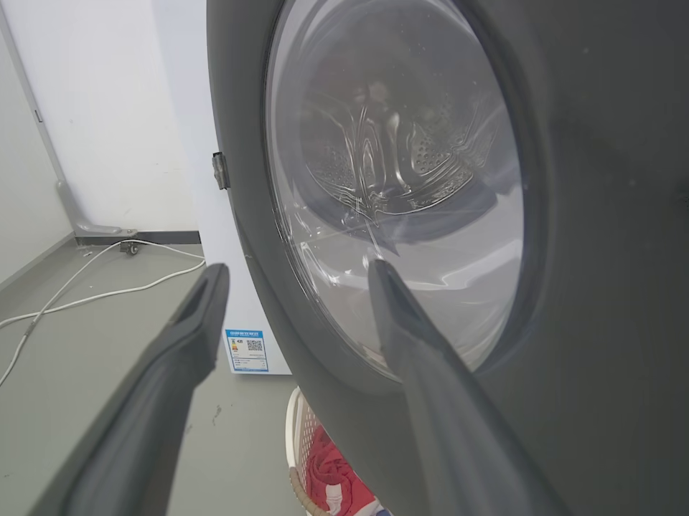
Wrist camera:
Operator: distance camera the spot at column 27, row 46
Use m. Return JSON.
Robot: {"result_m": 0.840}
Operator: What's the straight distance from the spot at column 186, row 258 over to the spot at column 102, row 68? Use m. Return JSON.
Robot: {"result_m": 0.595}
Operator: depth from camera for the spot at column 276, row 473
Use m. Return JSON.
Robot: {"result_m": 0.558}
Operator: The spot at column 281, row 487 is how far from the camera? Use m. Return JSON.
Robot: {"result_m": 0.540}
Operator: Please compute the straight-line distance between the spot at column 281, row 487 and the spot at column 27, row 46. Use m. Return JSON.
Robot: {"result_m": 1.245}
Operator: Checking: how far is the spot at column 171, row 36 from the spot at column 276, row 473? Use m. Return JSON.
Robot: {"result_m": 0.634}
